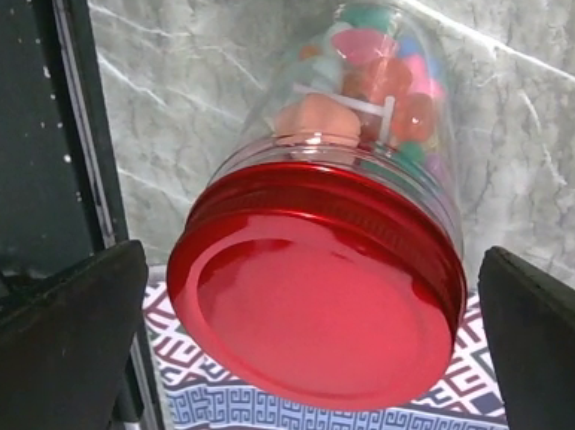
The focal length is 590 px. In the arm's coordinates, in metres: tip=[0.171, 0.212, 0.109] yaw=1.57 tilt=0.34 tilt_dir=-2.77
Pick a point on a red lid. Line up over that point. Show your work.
Red lid: at (315, 281)
Going straight down, the gripper lands at: (307, 258)
Offset right in the image ≈ 0.006 m
Offset up in the image ≈ 0.012 m (as if seen from straight overhead; perspective puts the point's pixel below the landing spot)
Image right, in the arm's axes = (cos(yaw), sin(yaw)) = (cos(1.57), sin(1.57)) = (0.001, 1.000)
Image up, in the arm's axes = (-sin(yaw), cos(yaw)) = (-1.000, 0.001)
Move = offset right × image right + offset up × image up = 0.006 × (0.001, 1.000) + 0.012 × (-1.000, 0.001) = (-0.012, 0.006) m
Target = tip + move = (0.171, 0.212) + (-0.012, 0.006) = (0.159, 0.218) m
Distance to move = √((-0.012)² + 0.006²) = 0.013 m
Lined up to begin with (within 0.02 m)? 0.013 < 0.02, so yes
